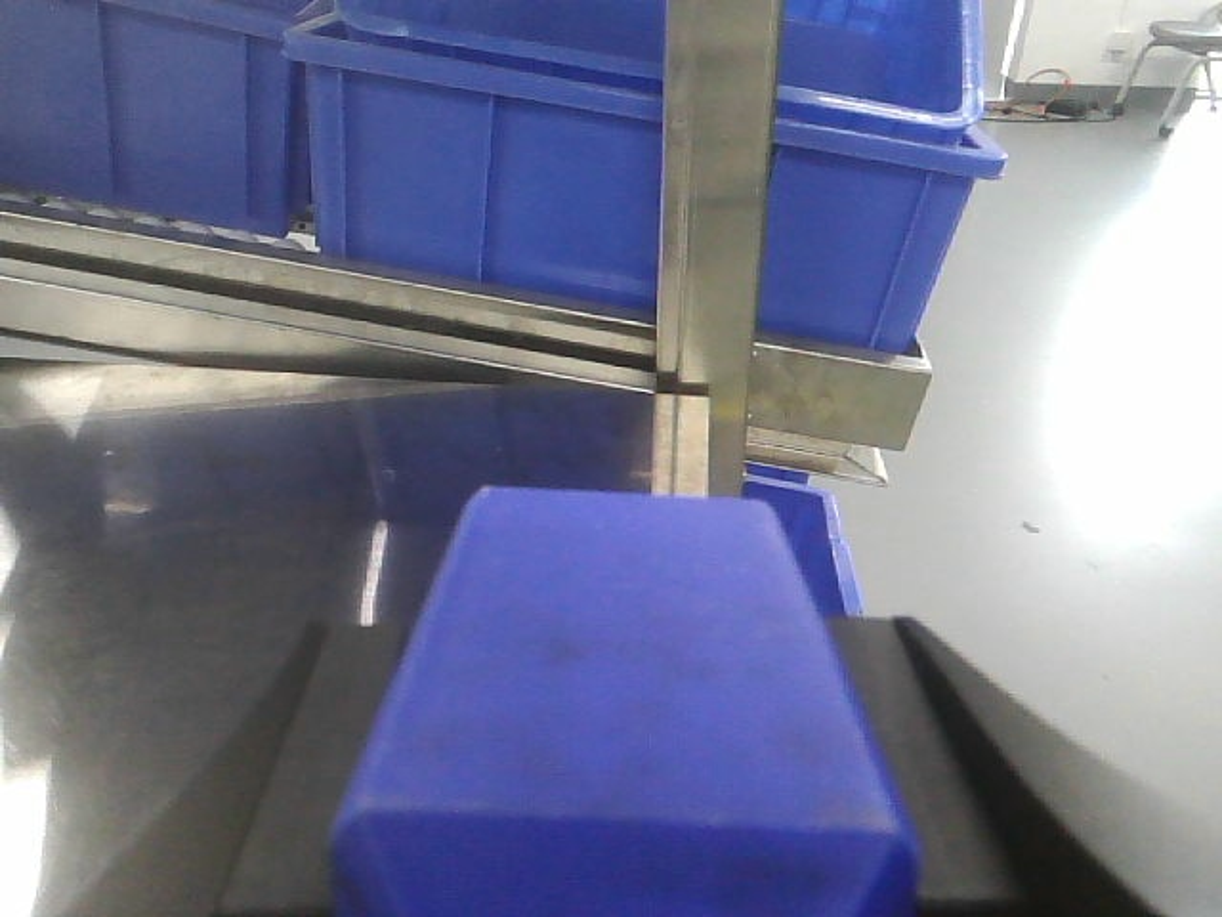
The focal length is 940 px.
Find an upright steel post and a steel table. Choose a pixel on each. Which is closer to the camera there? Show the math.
Upright steel post: pixel (716, 191), depth ≈ 55.6 cm
Steel table: pixel (174, 575), depth ≈ 45.6 cm
Compare the depths: 45.6 < 55.6
Answer: steel table
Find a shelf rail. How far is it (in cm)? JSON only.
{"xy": [384, 308], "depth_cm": 67.2}
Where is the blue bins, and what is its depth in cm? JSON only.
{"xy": [518, 172], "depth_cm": 64.0}
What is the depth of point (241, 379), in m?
0.634
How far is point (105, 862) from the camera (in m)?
0.324
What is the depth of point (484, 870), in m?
0.069
